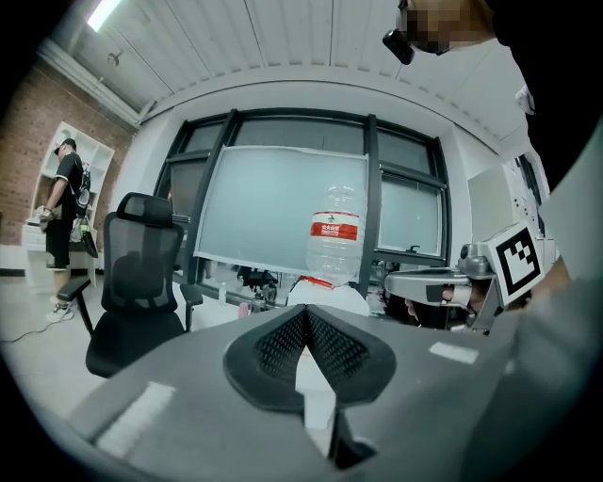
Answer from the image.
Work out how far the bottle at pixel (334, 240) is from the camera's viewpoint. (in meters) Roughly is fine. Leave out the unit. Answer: 0.5
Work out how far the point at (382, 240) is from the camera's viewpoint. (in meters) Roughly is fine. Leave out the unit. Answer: 1.2
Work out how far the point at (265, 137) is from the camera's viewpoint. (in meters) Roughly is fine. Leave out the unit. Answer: 1.4
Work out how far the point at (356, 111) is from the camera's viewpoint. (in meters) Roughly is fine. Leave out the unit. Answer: 1.2
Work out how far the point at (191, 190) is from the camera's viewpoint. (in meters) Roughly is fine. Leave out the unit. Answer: 1.3
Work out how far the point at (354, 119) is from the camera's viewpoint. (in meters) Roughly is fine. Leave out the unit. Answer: 1.3
